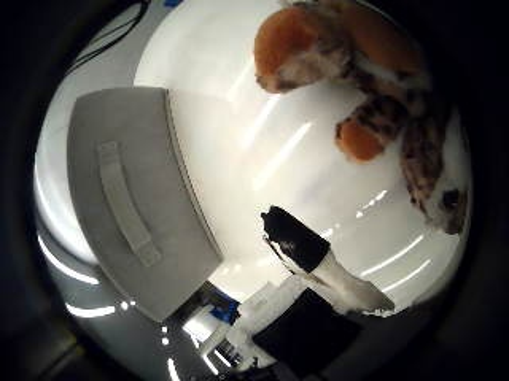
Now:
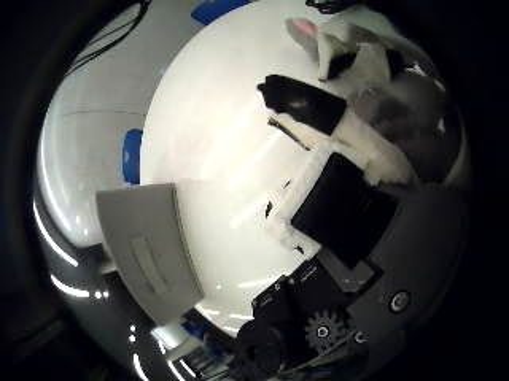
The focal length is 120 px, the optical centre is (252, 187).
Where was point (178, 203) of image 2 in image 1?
[172, 106]
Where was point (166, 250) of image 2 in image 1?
[150, 167]
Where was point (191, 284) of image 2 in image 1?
[198, 237]
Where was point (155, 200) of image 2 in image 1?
[141, 100]
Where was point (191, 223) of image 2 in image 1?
[189, 111]
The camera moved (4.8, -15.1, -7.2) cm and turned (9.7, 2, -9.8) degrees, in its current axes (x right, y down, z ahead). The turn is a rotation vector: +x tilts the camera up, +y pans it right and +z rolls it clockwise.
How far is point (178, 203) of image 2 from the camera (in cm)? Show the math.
In image 1: (172, 106)
Lens distortion: too large to triangulate
Estimated depth ≈ 22.4 cm
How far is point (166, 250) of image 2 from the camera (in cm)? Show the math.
In image 1: (150, 167)
Lens distortion: too large to triangulate
Estimated depth ≈ 18.9 cm
